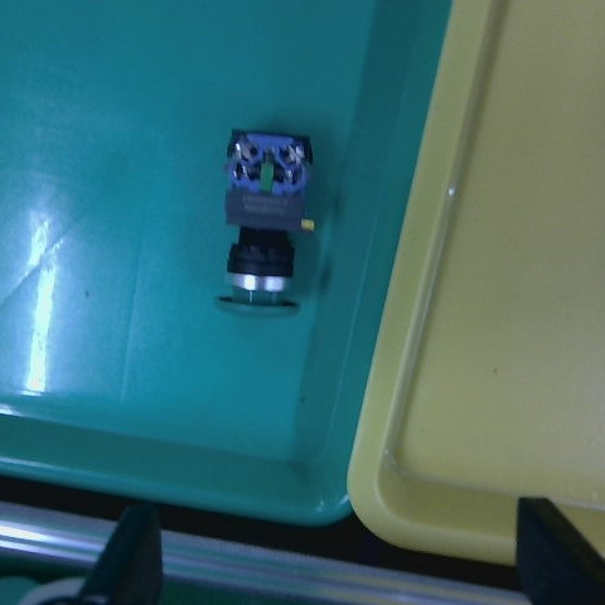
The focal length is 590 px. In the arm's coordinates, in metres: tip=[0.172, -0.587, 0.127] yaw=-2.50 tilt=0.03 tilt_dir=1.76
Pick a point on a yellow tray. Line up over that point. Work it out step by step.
Yellow tray: pixel (531, 374)
Spot straight below the gripper: (319, 384)
Error right in the picture ≈ 0.103 m
Error up in the picture ≈ 0.002 m
Picture right, in the arm's axes = (cos(yaw), sin(yaw)) = (cos(-2.50), sin(-2.50)) = (-0.801, -0.598)
Picture up, in the arm's axes = (-sin(yaw), cos(yaw)) = (0.598, -0.801)
Move = error right · picture right + error up · picture up = 0.103 · (-0.801, -0.598) + 0.002 · (0.598, -0.801) = (-0.081, -0.063) m
New position = tip + move = (0.172, -0.587) + (-0.081, -0.063) = (0.091, -0.650) m
Distance to move = √((-0.081)² + (-0.063)²) = 0.103 m
Already lined up (within 0.02 m)? 0.103 ≥ 0.02, so no
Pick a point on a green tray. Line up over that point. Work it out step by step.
Green tray: pixel (80, 359)
Spot straight below the gripper: (319, 384)
Error right in the picture ≈ -0.116 m
Error up in the picture ≈ 0.015 m
Picture right, in the arm's axes = (cos(yaw), sin(yaw)) = (cos(-2.50), sin(-2.50)) = (-0.801, -0.598)
Picture up, in the arm's axes = (-sin(yaw), cos(yaw)) = (0.598, -0.801)
Move = error right · picture right + error up · picture up = -0.116 · (-0.801, -0.598) + 0.015 · (0.598, -0.801) = (0.102, 0.057) m
New position = tip + move = (0.172, -0.587) + (0.102, 0.057) = (0.274, -0.530) m
Distance to move = √(0.102² + 0.057²) = 0.117 m
Already lined up (within 0.02 m)? 0.117 ≥ 0.02, so no
